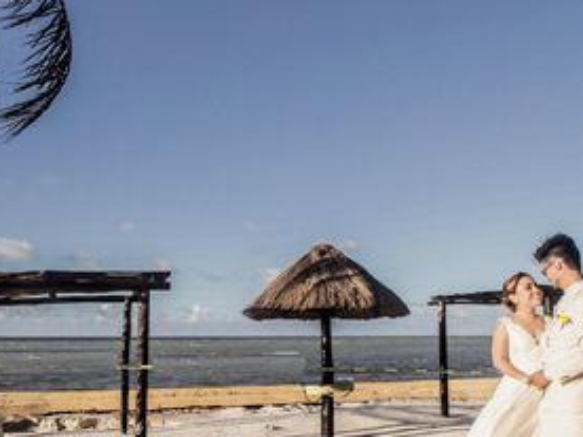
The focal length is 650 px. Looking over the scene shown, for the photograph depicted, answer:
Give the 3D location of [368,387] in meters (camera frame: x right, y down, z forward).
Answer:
(2.12, 4.78, 17.77)

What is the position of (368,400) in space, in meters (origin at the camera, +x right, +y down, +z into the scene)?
(2.02, 4.89, 16.89)

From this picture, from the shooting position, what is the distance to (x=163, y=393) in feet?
50.3

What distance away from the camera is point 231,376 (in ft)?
143

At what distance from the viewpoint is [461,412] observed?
14.4 m

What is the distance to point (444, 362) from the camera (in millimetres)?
13904

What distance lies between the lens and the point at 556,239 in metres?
5.27

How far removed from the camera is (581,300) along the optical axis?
16.4 ft

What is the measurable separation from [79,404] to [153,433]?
4.51 metres

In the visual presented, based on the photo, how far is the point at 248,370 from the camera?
173 feet

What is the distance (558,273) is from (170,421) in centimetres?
1039

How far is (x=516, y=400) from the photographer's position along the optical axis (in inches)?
219

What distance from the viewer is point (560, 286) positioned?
517 cm

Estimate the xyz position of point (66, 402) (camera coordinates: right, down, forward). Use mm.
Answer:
(-5426, 4444, 14736)

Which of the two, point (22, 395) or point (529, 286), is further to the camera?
point (22, 395)

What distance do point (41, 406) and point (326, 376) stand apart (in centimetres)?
768

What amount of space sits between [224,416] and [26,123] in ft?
26.4

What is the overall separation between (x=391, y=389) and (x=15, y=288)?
38.4ft

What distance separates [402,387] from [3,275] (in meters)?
12.4
